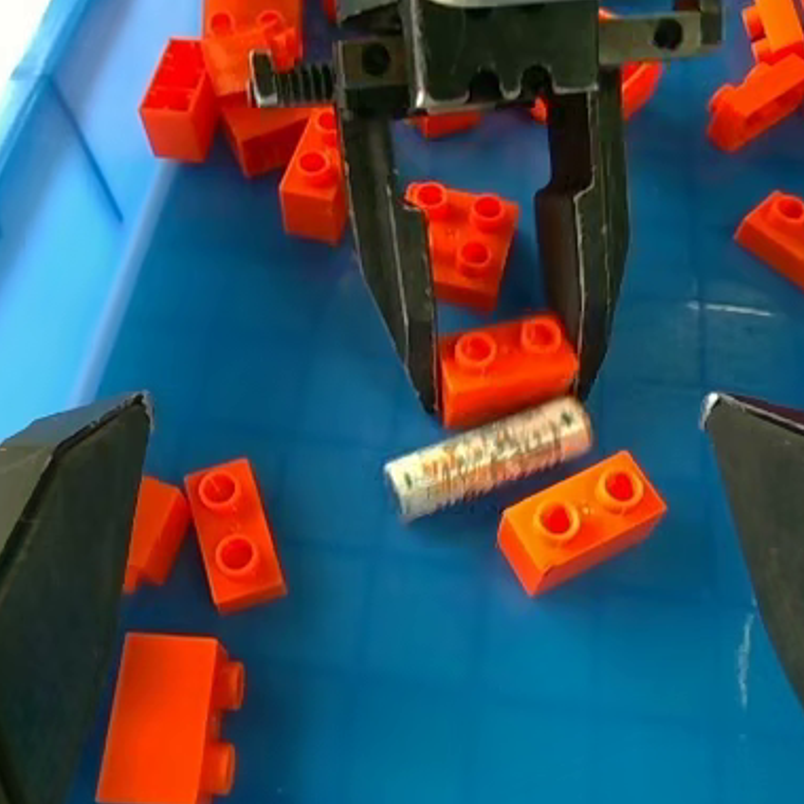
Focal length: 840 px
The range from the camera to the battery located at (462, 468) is 18.4cm.
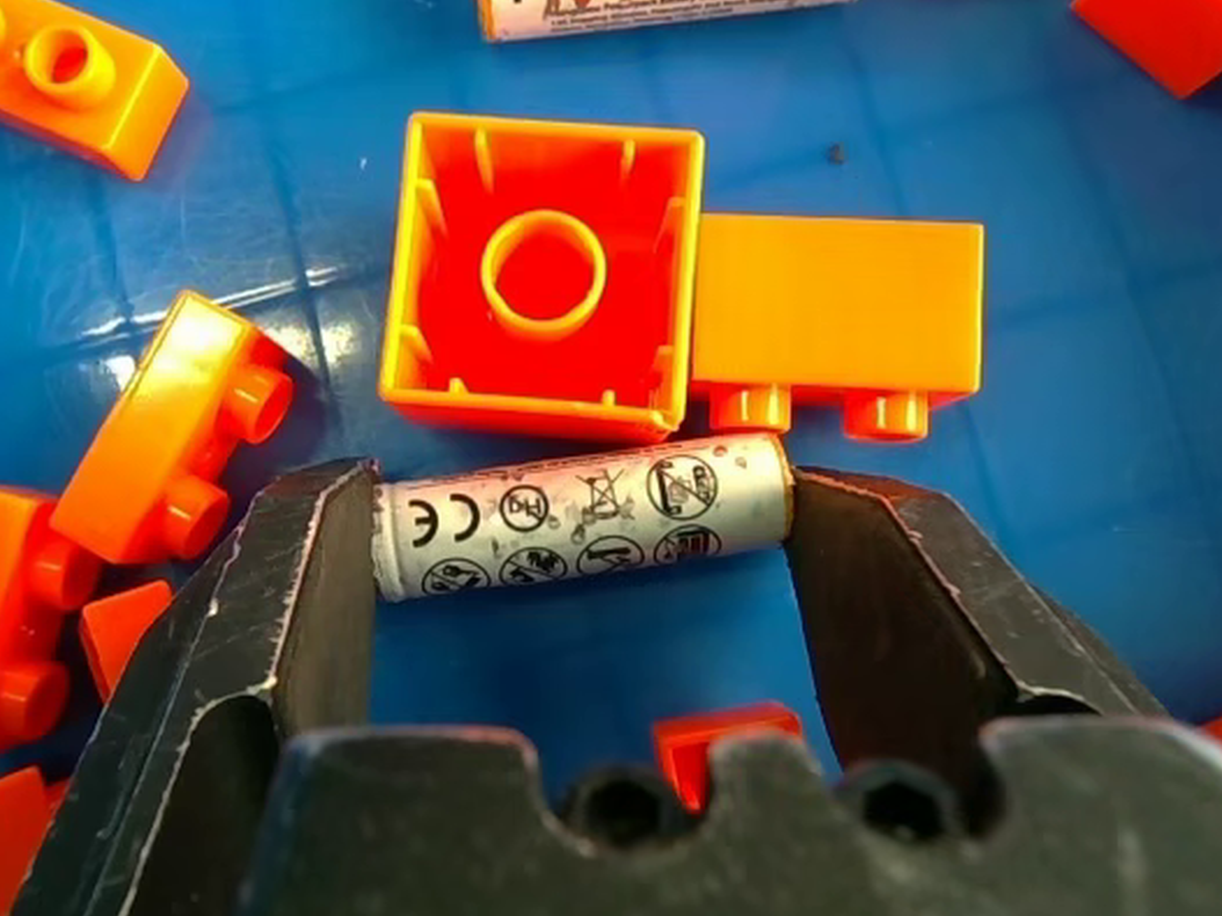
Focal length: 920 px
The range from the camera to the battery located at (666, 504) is 10.1cm.
